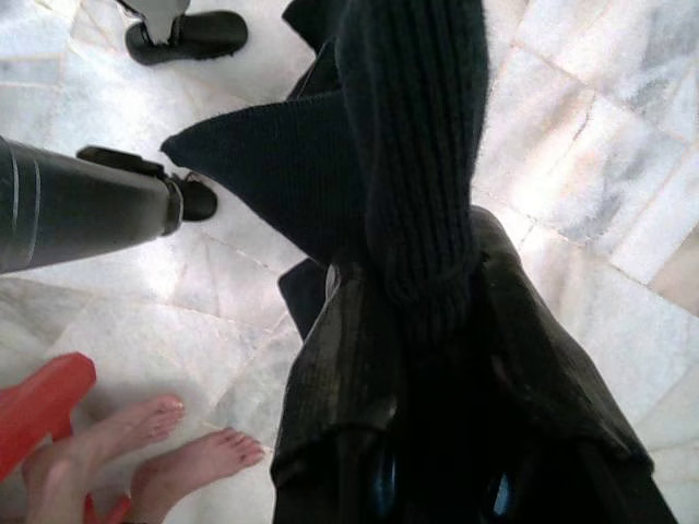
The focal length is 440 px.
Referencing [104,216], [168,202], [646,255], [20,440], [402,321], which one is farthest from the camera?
[646,255]

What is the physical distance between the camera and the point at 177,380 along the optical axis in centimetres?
83.8

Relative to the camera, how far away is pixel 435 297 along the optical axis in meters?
0.065

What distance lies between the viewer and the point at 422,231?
2.45 inches

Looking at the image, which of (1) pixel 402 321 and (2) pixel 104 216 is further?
(2) pixel 104 216

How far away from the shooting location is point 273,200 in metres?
0.105

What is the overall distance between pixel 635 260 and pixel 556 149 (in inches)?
11.32

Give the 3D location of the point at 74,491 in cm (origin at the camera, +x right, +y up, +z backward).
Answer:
(-41.4, -35.1, -65.2)

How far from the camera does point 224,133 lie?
10.3 cm

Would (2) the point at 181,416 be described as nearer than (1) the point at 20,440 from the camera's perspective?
No

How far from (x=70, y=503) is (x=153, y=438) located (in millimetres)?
149

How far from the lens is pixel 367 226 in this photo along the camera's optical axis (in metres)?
0.069

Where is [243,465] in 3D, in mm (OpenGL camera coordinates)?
(-216, -414, -868)

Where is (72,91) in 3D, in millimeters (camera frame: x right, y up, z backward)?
(-457, 271, -713)

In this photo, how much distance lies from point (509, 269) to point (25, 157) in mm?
288

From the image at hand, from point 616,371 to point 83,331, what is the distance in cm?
106.5

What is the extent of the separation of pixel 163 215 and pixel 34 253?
0.487 feet

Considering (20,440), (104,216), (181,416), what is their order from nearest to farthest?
(104,216) → (20,440) → (181,416)

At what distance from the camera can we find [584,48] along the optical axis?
818 mm

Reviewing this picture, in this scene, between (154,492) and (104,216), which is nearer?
(104,216)

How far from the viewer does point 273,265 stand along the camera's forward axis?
812mm

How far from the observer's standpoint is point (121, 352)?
2.681ft

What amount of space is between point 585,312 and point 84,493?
0.954m
